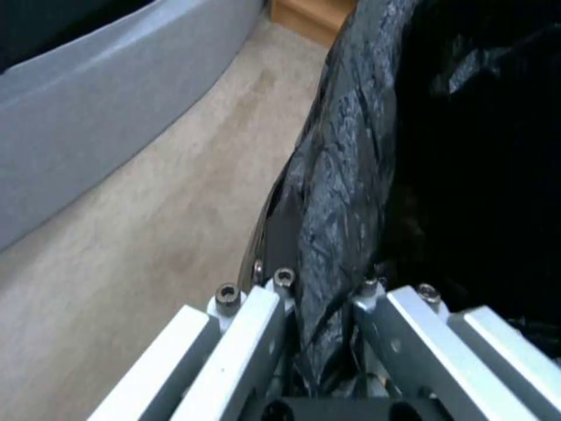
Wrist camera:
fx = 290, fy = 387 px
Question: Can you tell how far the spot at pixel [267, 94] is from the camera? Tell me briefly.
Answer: About 74.4 centimeters.

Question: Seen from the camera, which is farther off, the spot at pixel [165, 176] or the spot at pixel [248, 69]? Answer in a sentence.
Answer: The spot at pixel [248, 69] is further.

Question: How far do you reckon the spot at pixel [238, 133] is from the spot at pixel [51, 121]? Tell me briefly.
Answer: About 34.4 centimeters apart.

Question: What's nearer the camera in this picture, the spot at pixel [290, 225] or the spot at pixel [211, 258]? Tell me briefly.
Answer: The spot at pixel [290, 225], by the look of it.

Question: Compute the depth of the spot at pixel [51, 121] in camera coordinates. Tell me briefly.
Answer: Depth: 41.3 centimeters.

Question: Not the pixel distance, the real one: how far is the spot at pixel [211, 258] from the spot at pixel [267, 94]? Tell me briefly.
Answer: About 38.6 centimeters, straight-line.

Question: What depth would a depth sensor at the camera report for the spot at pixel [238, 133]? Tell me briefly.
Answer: 65.9 centimeters.

